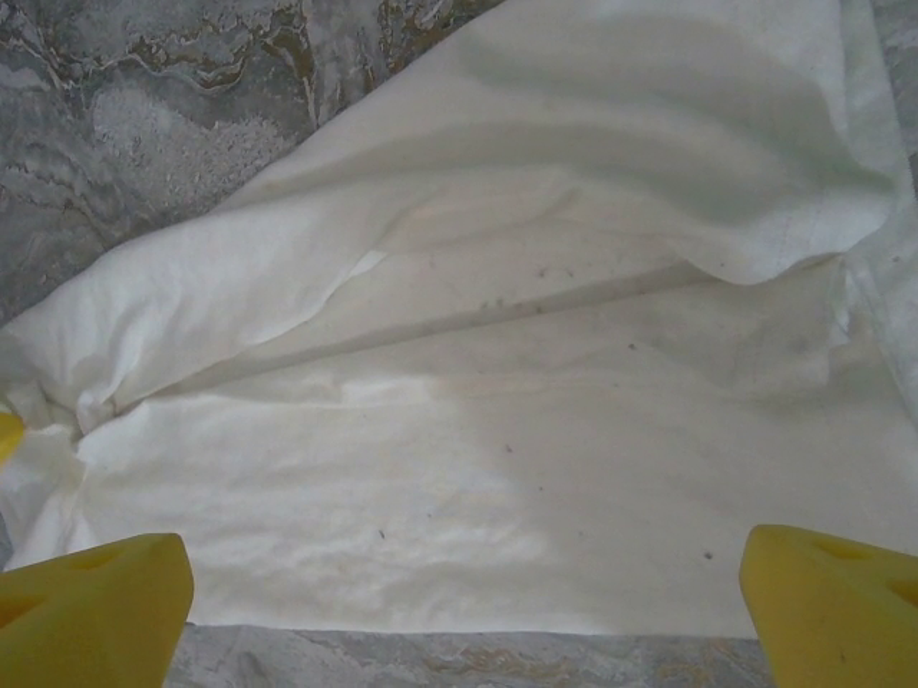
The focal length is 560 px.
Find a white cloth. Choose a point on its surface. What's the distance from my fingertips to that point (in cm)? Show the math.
Where the fingertips would meet: at (467, 556), depth: about 9.3 cm
White cloth: at (492, 366), depth: about 20.6 cm
Ahead = object depth - fingertip depth = 20.6 - 9.3 = 11.3 cm
Right of the fingertips: about 1.1 cm
Down from the fingertips: about -2.8 cm
Total distance = sqrt(ahead^2 + right^2 + down^2) = sqrt(11.3^2 + 1.1^2 + (-2.8)^2) = 11.7 cm
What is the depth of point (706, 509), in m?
0.18
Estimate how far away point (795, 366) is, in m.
0.16
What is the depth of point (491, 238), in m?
0.20
